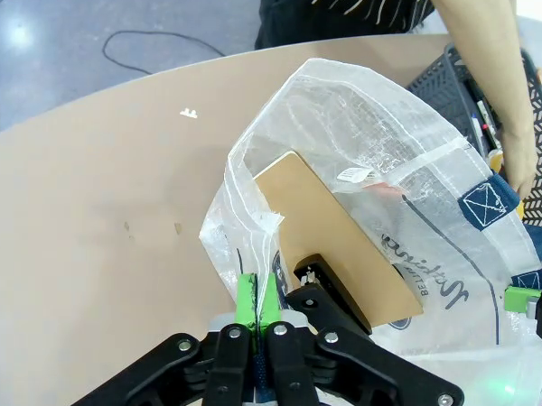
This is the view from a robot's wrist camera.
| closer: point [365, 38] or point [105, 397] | point [105, 397] |
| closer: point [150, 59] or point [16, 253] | point [16, 253] |
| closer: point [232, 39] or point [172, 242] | point [172, 242] |
